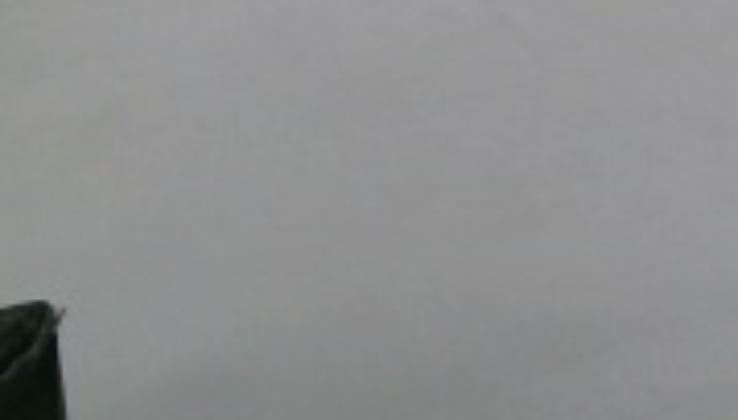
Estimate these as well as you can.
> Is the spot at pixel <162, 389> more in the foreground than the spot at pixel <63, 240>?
Yep
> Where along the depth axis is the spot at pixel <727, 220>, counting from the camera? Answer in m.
Approximately 0.183m
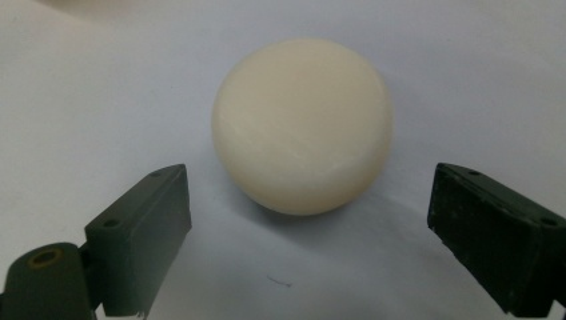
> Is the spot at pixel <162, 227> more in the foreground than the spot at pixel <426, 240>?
Yep
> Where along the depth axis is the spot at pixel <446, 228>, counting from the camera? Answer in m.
Approximately 0.085m
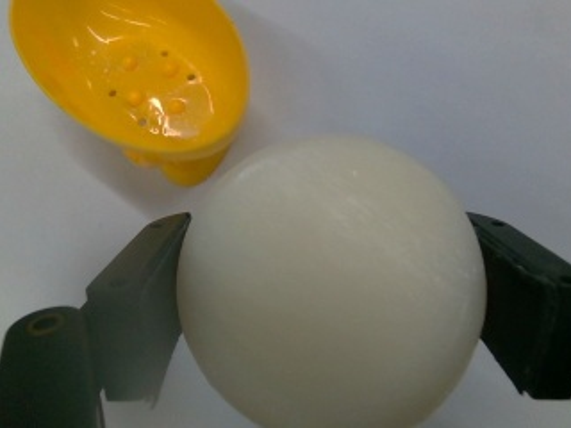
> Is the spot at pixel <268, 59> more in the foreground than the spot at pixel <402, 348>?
Nope
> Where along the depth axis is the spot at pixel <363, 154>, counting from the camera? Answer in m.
Approximately 0.079m
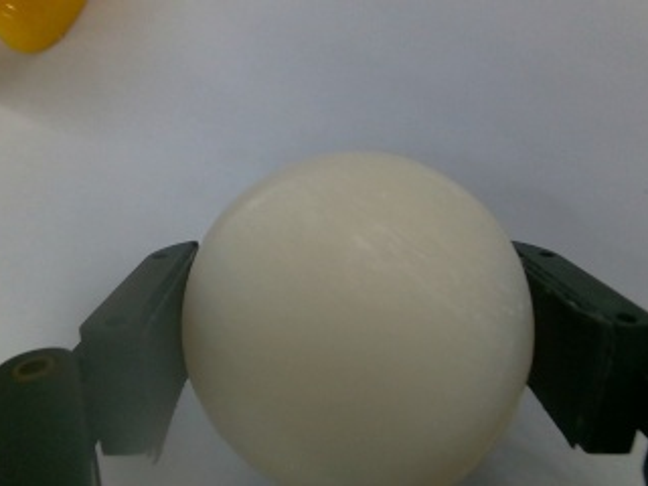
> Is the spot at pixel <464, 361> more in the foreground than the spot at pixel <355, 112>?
Yep
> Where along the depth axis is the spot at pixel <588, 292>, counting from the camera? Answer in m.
Approximately 0.075m
